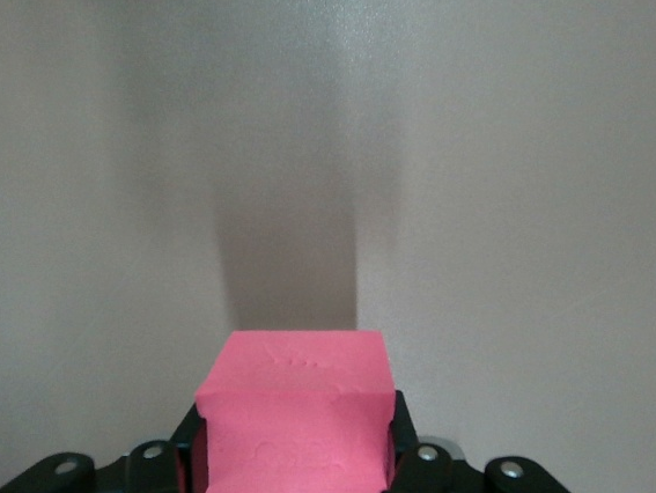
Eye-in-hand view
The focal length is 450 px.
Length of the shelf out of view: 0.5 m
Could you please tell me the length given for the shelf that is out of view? It is 0.5 m.
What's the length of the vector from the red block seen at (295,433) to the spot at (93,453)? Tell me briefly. Around 182 millimetres, point to point.
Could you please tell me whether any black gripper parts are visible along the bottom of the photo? Yes, they are visible.
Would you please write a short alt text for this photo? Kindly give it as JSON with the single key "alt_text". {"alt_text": "A pink block between the black jaws of a gripper, in front of a plain grey surface."}
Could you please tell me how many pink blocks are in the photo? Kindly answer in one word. One
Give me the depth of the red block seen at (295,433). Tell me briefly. Looks like 132 millimetres.
